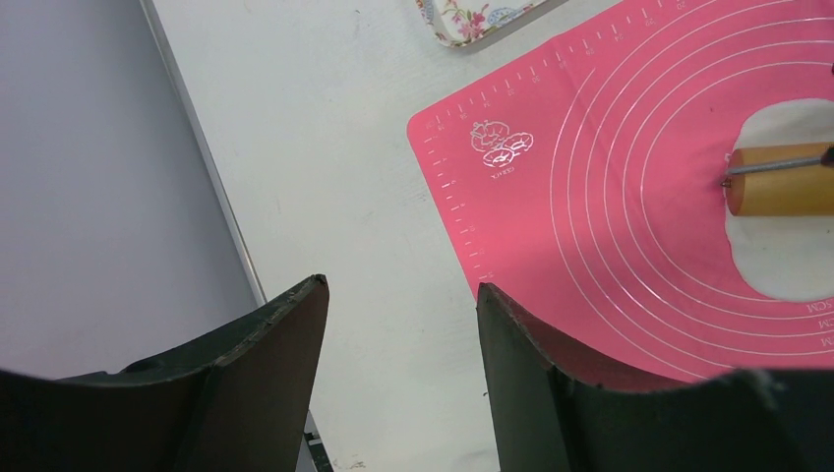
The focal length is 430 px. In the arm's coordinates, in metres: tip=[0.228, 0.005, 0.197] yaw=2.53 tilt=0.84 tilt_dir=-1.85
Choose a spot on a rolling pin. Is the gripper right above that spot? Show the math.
Rolling pin: pixel (783, 187)
Where the gripper would land: (495, 239)
Error right in the picture ≈ 0.166 m
Error up in the picture ≈ 0.040 m
Picture right, in the arm's axes = (cos(yaw), sin(yaw)) = (cos(2.53), sin(2.53)) = (-0.819, 0.574)
Picture up, in the arm's axes = (-sin(yaw), cos(yaw)) = (-0.574, -0.819)
Move = error right × picture right + error up × picture up = 0.166 × (-0.819, 0.574) + 0.040 × (-0.574, -0.819) = (-0.159, 0.063) m
Target = tip + move = (0.228, 0.005) + (-0.159, 0.063) = (0.069, 0.068) m
Distance to move = √((-0.159)² + 0.063²) = 0.171 m
Lined up (within 0.02 m)? 0.171 ≥ 0.02, so no
